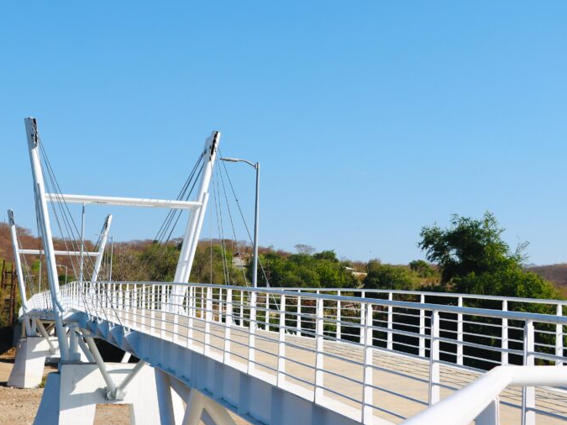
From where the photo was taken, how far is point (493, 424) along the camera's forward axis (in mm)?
2757

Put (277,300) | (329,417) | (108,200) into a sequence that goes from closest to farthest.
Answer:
(329,417)
(108,200)
(277,300)

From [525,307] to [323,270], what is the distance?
36.6 metres

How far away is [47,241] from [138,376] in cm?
596

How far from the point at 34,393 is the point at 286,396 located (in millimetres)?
44207

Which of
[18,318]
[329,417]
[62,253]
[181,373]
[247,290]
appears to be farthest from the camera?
[18,318]

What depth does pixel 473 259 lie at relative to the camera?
57.5 meters

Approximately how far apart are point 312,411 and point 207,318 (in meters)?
6.60

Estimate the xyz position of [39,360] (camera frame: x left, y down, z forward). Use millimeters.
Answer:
(15484, 9426, 56306)

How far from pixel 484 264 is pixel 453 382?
1758 inches

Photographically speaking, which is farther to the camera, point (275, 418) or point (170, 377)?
point (170, 377)

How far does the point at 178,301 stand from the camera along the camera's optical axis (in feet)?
77.1

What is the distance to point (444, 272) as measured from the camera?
58.7 m

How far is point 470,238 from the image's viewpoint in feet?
190

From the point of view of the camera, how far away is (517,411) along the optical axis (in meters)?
10.2

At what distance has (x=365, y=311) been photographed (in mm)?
11381

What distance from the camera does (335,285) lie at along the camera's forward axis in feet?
244

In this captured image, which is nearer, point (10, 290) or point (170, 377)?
point (170, 377)

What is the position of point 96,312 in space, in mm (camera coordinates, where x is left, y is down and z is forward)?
(5817, 3117, 27588)

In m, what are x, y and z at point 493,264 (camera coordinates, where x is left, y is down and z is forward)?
(-12.81, 3.21, 55.28)

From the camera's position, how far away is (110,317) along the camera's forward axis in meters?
24.9

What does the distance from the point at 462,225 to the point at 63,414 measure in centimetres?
3451

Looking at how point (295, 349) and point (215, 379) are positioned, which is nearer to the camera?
point (215, 379)
